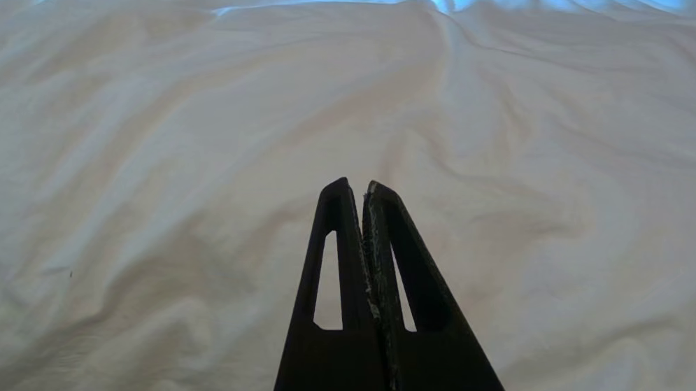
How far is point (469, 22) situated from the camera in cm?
46.2

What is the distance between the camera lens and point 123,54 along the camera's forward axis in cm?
39.0

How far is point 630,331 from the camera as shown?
0.26 meters

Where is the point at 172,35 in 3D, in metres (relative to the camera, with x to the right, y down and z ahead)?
(-0.165, -0.150, 0.423)

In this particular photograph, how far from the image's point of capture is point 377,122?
330mm

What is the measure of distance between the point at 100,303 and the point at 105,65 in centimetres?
21.0

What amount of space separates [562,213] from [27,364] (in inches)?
13.60

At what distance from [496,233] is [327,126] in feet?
0.45

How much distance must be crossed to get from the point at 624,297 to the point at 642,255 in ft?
0.11

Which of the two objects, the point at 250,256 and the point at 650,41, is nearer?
the point at 250,256

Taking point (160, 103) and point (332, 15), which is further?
point (332, 15)

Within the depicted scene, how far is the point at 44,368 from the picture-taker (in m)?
0.26

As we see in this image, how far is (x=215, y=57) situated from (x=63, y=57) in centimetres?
12.5

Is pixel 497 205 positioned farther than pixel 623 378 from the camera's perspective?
Yes

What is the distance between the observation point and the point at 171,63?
38.2 cm

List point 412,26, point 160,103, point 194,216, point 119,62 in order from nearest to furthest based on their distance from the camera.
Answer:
point 194,216, point 160,103, point 119,62, point 412,26

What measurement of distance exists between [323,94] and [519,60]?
17.1cm

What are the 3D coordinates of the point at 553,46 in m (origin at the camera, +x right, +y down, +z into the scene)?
(0.183, -0.133, 0.416)

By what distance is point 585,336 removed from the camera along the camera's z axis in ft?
0.84

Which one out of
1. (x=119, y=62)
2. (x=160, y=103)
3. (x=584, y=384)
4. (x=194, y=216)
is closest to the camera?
(x=584, y=384)

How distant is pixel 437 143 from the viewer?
0.32 metres

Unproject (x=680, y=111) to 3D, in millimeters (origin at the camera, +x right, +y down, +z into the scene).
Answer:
(257, -65, 362)

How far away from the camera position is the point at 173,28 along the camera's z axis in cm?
43.7
